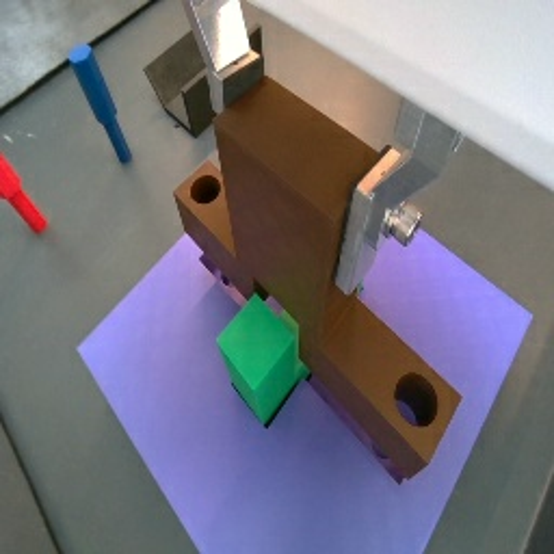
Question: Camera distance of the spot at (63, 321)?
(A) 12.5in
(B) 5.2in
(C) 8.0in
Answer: (A) 12.5in

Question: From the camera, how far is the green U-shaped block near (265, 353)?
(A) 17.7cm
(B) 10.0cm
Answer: (A) 17.7cm

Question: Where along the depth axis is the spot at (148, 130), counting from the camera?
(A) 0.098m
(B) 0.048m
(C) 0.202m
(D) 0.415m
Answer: (D) 0.415m

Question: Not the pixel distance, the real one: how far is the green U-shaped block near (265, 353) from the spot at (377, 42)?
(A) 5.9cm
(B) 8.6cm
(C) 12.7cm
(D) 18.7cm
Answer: (C) 12.7cm

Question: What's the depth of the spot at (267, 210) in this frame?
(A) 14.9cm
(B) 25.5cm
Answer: (A) 14.9cm

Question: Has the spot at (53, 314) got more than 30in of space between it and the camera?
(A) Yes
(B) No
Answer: (B) No

